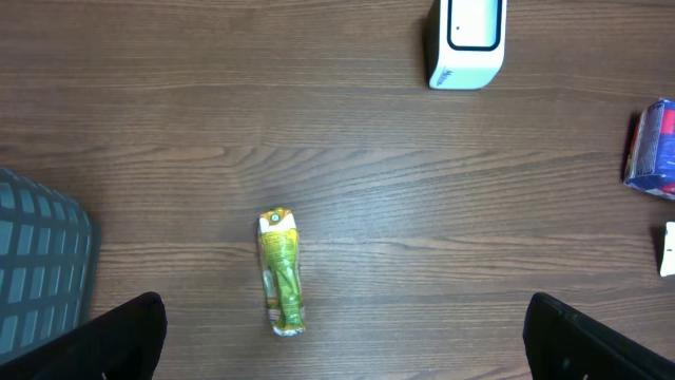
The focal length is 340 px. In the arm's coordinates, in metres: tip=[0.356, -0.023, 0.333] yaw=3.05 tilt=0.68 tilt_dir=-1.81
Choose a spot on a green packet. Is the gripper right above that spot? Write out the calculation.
Green packet: pixel (277, 231)
Spot straight below the gripper: (305, 275)
Error right in the image ~ -0.034 m
Error up in the image ~ 0.048 m
Image right, in the arm's axes = (cos(yaw), sin(yaw)) = (cos(3.05), sin(3.05)) = (-0.996, 0.091)
Image up, in the arm's axes = (-sin(yaw), cos(yaw)) = (-0.091, -0.996)
Move = error right * image right + error up * image up = -0.034 * (-0.996, 0.091) + 0.048 * (-0.091, -0.996) = (0.029, -0.051) m
Goal = tip + move = (0.356, -0.023) + (0.029, -0.051) = (0.385, -0.074) m
Length of the move = sqrt(0.029**2 + (-0.051)**2) = 0.059 m
Lined up (within 0.02 m)? 0.059 >= 0.02, so no
